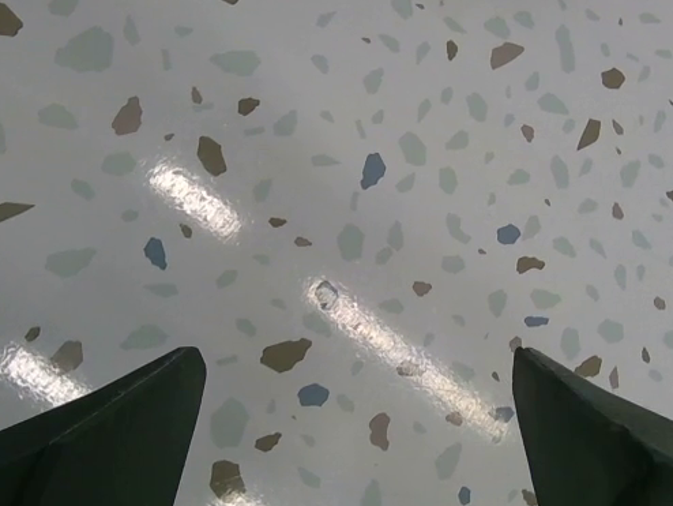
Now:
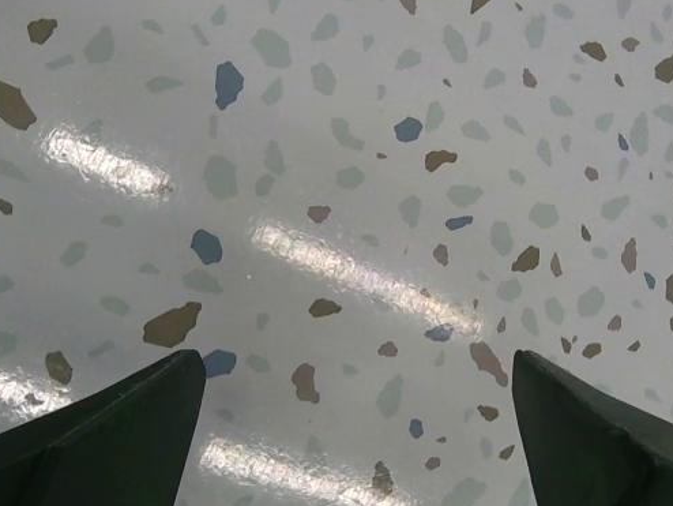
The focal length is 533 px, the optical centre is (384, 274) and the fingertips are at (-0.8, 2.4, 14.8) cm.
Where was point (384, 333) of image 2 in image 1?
[454, 403]
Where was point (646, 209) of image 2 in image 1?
out of view
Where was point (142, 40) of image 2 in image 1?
[317, 125]
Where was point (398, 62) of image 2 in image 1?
[510, 178]
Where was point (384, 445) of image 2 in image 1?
[434, 503]
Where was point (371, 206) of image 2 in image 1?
[465, 291]
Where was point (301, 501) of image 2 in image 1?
out of view
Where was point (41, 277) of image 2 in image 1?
[198, 292]
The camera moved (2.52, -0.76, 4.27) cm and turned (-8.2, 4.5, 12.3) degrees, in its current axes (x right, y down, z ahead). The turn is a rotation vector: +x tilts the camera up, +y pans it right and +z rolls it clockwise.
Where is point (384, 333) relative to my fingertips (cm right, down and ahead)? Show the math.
Match in image 1: (454, 403)
Lens distortion: small
Corrected for the turn = (454, 403) rotated by (8.2, -4.5, -12.3) degrees = (428, 311)
Shift in x = 428 - 384 = 44 px
Pixels from centre = 428 - 384 = 44 px
Depth = (focal length * move right - pixels from centre * move ahead) / shift = (533 * 2.52 - 44 * 4.27) / 44 = (1343.16 - 187.88) / 44 = 1155.28 / 44 = 26.3 cm
Right of the camera = (x - centre x) * depth / focal length = (384 - 384) * 26.3 / 533 = 0.0 cm
Down from the camera = (y - centre y) * depth / focal length = (333 - 274) * 26.3 / 533 = 2.9 cm
Offset = (right, down, depth) - fingertips = (0.0, 2.9, 26.3) - (-0.8, 2.4, 14.8) = (0.8, 0.5, 11.5) cm
Between the fingers? no
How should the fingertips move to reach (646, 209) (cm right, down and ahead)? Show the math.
Match in image 1: out of view, so can't triangulate
Depth by eye ≈ 32.1 cm
Right of the camera = (x - centre x) * depth / focal length = (646 - 384) * 32.1 / 533 = 15.8 cm
Down from the camera = (y - centre y) * depth / focal length = (209 - 274) * 32.1 / 533 = -3.9 cm
Offset = (right, down, depth) - fingertips = (15.8, -3.9, 32.1) - (-0.8, 2.4, 14.8) = (16.6, -6.3, 17.3) cm
Between the fingers? no
